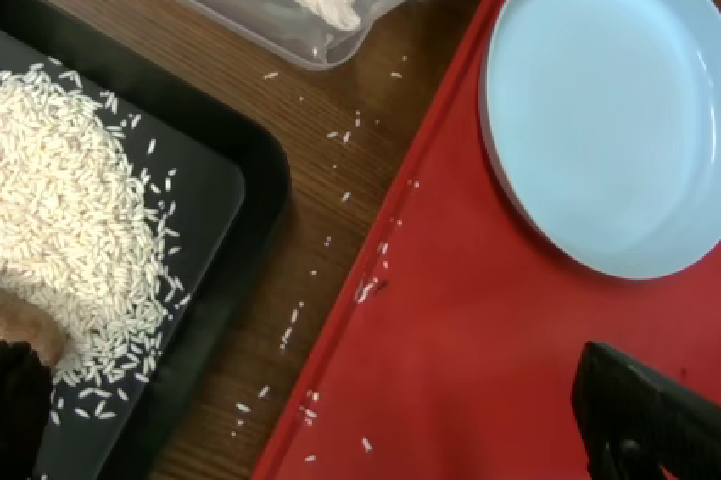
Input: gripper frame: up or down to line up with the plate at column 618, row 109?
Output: Down
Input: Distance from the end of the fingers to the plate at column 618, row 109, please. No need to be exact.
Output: About 29 cm
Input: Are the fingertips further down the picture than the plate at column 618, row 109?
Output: Yes
